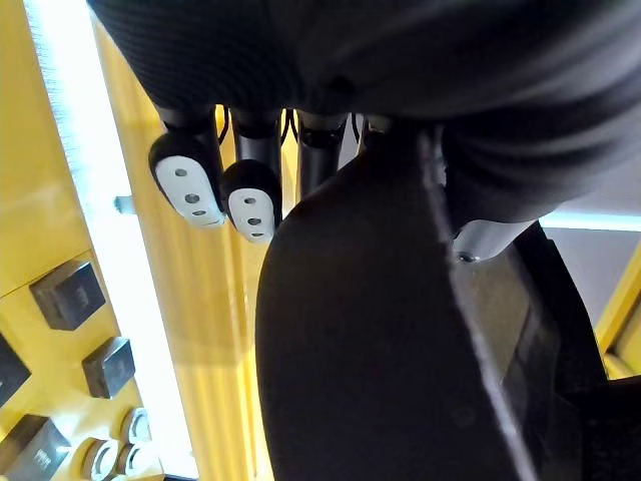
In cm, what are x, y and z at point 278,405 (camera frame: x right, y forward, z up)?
(-1.2, 7.6, -3.8)

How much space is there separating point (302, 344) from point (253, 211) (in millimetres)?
57

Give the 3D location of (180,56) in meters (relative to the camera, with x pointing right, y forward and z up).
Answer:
(-0.032, 0.065, 0.042)

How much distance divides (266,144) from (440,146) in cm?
6.8

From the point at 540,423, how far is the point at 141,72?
0.540ft

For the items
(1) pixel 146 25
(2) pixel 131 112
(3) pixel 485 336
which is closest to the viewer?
(1) pixel 146 25

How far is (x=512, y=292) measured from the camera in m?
0.12

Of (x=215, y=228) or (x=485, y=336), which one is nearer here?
(x=485, y=336)

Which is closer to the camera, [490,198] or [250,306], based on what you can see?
[490,198]

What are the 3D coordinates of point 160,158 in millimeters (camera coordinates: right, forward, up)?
(-52, 95, 29)

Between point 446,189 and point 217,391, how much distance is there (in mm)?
228

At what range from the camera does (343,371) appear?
0.226 ft

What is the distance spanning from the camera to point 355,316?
6.9 centimetres

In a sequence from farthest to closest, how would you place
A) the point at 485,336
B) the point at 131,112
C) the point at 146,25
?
the point at 131,112
the point at 485,336
the point at 146,25

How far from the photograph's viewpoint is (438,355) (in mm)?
60

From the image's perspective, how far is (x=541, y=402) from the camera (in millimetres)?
113

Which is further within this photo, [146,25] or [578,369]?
[578,369]

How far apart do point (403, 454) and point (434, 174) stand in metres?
0.06

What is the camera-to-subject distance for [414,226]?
64 mm

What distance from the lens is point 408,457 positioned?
6.1cm

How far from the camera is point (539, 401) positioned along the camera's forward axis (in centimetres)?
11.3

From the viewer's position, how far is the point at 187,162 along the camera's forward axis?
3.82 inches

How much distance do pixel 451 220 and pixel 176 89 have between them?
76mm
